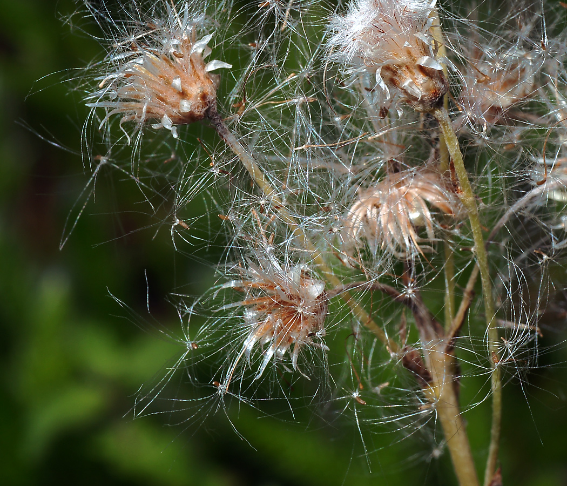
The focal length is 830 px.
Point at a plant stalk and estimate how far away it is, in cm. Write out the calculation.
Pixel: (297, 228)
Opposite edges: (211, 113), (391, 352)
Size in pixels = sqrt((391 - 211)^2 + (352 - 113)^2) = 299 px
Actual size: about 2.0 cm
Distance from the camera = focal length * actual size / size in pixels = 830 * 2.0 / 299 = 5.6 cm
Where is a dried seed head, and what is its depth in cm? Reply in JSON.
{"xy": [281, 310], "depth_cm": 5.6}
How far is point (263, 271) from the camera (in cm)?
5.8
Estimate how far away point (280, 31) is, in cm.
6.1
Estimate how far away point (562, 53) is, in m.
0.062
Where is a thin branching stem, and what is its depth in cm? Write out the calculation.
Pixel: (485, 283)
Opposite edges: (443, 108), (491, 479)
Size in pixels = sqrt((491 - 443)^2 + (479 - 108)^2) = 374 px
Actual size: about 2.4 cm
Distance from the camera = focal length * actual size / size in pixels = 830 * 2.4 / 374 = 5.3 cm
